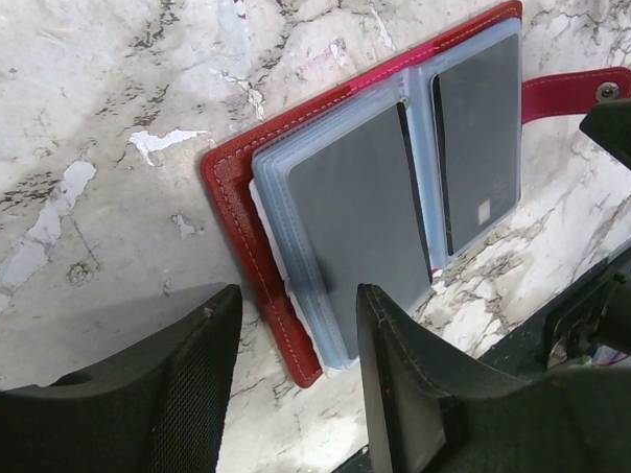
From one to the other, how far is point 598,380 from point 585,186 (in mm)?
329

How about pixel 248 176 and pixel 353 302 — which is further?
pixel 353 302

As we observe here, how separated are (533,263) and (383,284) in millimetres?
169

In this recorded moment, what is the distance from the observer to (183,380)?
0.272 feet

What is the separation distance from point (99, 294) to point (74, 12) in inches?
2.75

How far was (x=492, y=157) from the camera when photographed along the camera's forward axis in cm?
20.3

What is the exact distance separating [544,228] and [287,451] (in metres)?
0.212

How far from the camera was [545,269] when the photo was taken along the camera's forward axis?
0.313 m

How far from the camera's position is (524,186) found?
0.256 meters

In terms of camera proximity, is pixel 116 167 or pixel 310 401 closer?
pixel 116 167

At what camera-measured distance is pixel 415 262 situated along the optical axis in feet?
0.612

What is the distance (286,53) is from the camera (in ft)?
0.446

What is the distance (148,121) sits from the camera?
117mm

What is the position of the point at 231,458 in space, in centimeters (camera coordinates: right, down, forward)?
(-3.3, 8.7, 17.6)

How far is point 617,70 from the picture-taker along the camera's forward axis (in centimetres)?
18.8

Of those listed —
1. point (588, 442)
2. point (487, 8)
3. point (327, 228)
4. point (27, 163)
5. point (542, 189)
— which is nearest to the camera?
point (588, 442)

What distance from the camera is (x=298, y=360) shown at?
0.568 feet

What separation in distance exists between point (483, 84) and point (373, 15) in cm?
5.8

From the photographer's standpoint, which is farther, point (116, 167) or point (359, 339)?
point (359, 339)

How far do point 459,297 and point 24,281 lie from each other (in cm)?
20.4

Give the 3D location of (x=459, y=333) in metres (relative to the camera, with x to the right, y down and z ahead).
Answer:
(0.083, 0.056, 0.261)

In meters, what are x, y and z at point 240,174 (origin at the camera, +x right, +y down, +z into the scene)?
(-0.022, -0.018, 0.135)

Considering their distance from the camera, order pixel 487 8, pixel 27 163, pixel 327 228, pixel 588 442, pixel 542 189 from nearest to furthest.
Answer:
1. pixel 588 442
2. pixel 27 163
3. pixel 327 228
4. pixel 487 8
5. pixel 542 189
